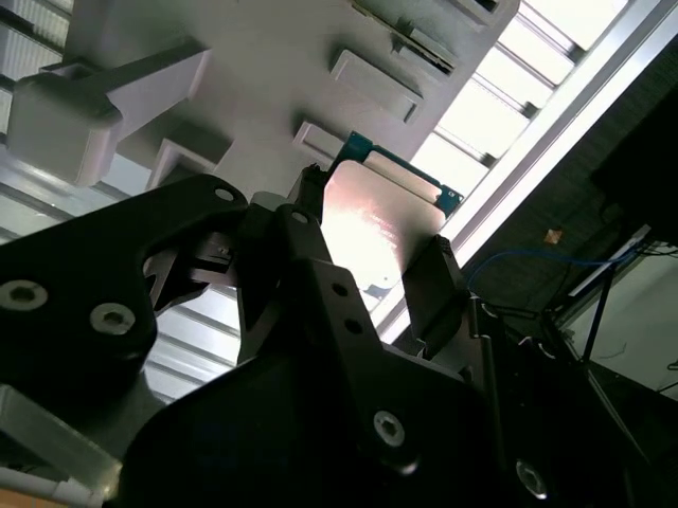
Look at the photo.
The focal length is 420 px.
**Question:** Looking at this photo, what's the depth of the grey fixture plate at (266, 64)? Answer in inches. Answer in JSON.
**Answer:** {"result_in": 9.8}

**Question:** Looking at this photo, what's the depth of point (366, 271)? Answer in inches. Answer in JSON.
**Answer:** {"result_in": 6.2}

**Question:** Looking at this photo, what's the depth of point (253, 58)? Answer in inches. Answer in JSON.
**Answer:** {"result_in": 9.7}

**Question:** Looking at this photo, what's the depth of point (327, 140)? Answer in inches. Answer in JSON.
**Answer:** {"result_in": 10.4}

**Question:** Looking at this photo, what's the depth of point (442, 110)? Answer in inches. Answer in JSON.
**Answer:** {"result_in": 10.3}

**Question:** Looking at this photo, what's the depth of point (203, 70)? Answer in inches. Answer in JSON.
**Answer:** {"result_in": 9.9}

